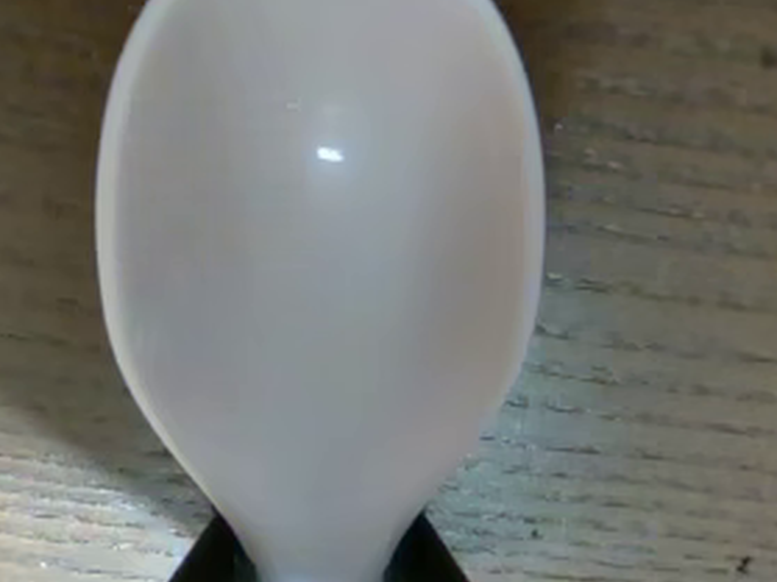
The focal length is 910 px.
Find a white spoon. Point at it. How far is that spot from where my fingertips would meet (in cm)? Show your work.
Where the fingertips would meet: at (299, 561), depth ≈ 9.5 cm
White spoon: at (321, 165), depth ≈ 6.7 cm
Ahead = object depth − fingertip depth = 6.7 − 9.5 = -2.8 cm
Right of the fingertips ≈ 0.2 cm
Down from the fingertips ≈ -3.9 cm
Distance = √(ahead² + right² + down²) = √((-2.8)² + 0.2² + (-3.9)²) = 4.8 cm
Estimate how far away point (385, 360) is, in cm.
7.5
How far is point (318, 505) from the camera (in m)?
0.08
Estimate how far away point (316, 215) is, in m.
0.07
